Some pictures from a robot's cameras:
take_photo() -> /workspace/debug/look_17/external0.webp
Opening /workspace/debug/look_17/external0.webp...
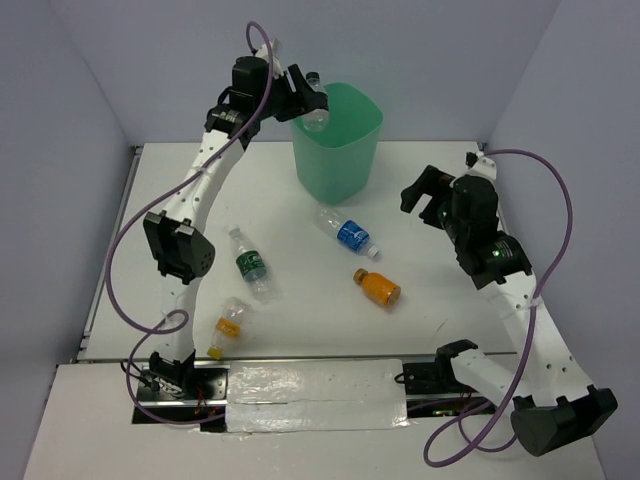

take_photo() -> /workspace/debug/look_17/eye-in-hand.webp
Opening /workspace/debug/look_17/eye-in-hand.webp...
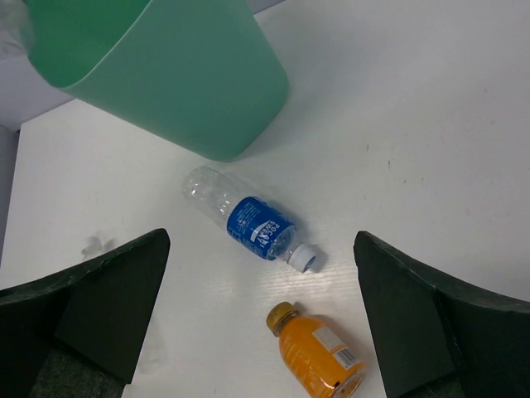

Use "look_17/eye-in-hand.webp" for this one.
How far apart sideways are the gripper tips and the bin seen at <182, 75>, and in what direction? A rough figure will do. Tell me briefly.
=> About 86 mm to the left.
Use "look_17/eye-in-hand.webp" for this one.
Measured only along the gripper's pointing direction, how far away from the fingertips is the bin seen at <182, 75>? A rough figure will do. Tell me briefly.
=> Looks like 221 mm.
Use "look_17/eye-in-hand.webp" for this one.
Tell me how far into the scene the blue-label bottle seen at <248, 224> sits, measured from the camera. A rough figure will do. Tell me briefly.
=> Close to 399 mm.
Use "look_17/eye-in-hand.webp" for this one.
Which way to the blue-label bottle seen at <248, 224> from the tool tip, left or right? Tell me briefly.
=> I'm going with left.
